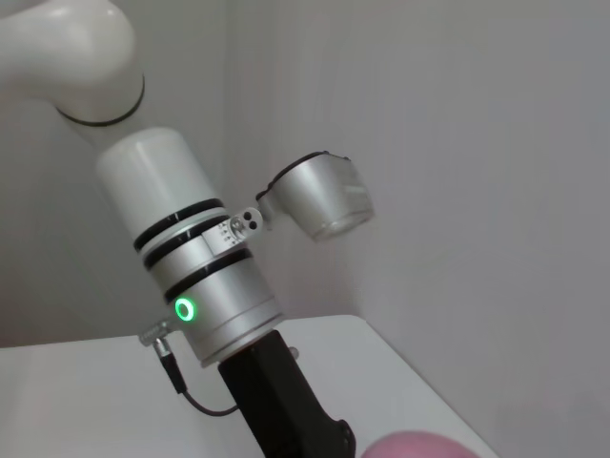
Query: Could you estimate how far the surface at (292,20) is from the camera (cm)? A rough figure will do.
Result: 97 centimeters from the camera.
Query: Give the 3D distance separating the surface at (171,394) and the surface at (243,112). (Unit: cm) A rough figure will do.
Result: approx 71 centimeters
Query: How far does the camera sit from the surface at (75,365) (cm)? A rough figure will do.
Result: Close to 69 centimeters.
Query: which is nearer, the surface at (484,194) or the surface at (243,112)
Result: Closer: the surface at (484,194)
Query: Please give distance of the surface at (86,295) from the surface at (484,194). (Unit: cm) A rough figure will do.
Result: I get 96 centimeters.
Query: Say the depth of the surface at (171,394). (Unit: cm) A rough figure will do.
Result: About 65 centimeters.
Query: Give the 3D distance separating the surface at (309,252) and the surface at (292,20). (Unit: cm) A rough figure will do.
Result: It's about 39 centimeters.
